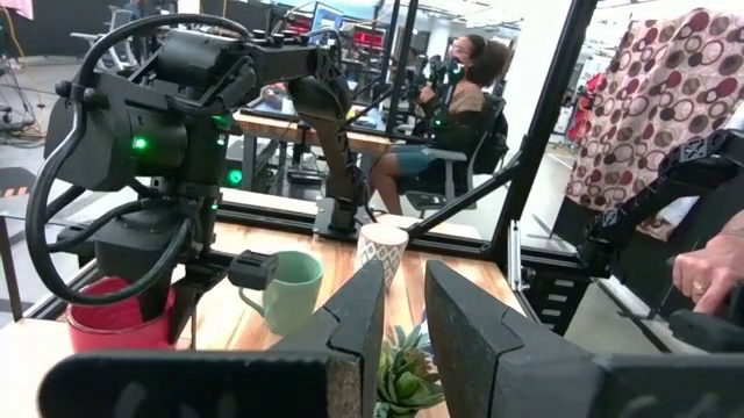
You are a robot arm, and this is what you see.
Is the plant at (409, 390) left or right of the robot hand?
right
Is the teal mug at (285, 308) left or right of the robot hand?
left
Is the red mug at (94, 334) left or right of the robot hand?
left
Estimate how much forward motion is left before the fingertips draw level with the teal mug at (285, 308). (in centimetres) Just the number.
34.8
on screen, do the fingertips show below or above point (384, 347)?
Above
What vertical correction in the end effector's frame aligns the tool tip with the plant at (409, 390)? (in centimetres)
24.4 down
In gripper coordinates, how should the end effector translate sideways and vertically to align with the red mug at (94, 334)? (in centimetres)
24.2 to the left, 14.5 down
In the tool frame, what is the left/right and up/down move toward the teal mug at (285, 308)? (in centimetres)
13.5 to the left, 24.8 down
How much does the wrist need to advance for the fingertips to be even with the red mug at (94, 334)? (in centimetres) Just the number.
15.7
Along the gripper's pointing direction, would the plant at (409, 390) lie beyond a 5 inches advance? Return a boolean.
True
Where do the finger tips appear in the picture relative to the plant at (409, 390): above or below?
Above
